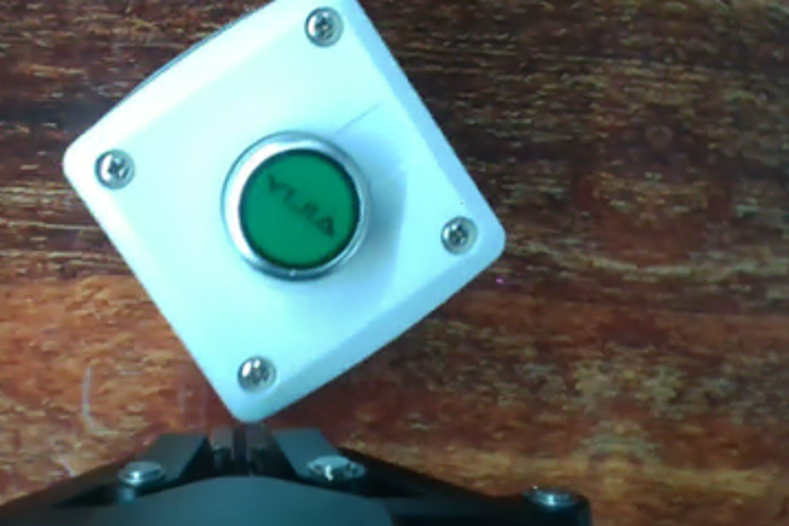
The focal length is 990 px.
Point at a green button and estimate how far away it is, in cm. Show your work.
Location: (300, 203)
Edge pixels: (239, 210), (360, 210)
Apparent span = 360 - 239 = 121 px
Physical span ≈ 2.4 cm
Depth = focal length · physical span / apparent span = 990 · 2.4 / 121 = 19.6 cm
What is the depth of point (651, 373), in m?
0.295
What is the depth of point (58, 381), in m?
0.278
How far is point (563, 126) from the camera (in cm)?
28.7
